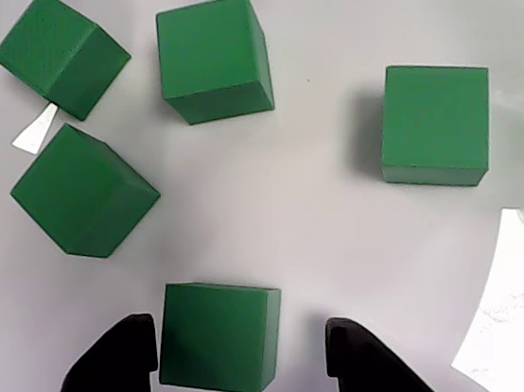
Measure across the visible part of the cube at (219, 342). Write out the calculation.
True span ~ 2.1 cm
Edges: (216, 389), (224, 286)
Apparent span = sqrt((224 - 216)**2 + (389 - 286)**2) = 103 px
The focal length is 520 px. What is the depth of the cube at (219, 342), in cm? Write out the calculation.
Depth = focal length * true span / apparent span = 520 * 2.1 / 103 = 10.6 cm
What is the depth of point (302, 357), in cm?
11.6
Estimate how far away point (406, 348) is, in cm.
11.3
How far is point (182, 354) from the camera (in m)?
0.10
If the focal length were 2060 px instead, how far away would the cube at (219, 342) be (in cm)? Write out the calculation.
Depth = focal length * true span / apparent span = 2060 * 2.1 / 103 = 42.0 cm
